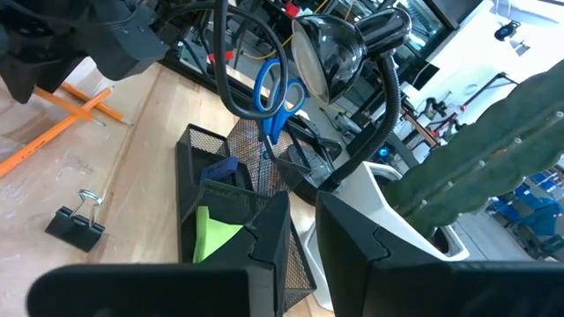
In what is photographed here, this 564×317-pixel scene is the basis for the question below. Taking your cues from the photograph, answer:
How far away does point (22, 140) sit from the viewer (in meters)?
0.24

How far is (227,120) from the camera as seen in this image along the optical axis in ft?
1.61

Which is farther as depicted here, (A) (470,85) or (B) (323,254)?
(A) (470,85)

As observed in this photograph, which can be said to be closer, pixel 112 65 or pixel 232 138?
pixel 112 65

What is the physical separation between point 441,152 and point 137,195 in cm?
29.8

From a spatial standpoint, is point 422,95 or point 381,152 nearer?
point 381,152

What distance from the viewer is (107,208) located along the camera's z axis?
0.24 meters

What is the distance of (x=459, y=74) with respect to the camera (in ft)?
14.36

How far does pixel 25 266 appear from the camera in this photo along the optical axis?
18.0 centimetres

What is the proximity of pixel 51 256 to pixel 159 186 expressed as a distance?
0.11 meters

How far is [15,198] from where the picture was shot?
203 millimetres

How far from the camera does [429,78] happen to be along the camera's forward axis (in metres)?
3.58

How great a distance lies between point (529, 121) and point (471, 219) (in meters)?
5.25

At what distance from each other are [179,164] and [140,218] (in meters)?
0.09

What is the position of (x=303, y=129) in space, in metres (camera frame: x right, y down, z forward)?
(0.052, -0.058, 0.634)

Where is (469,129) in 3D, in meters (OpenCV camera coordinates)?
(0.181, -0.026, 0.271)

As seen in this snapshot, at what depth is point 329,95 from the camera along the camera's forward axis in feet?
1.26

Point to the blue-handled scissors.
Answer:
[275,97]
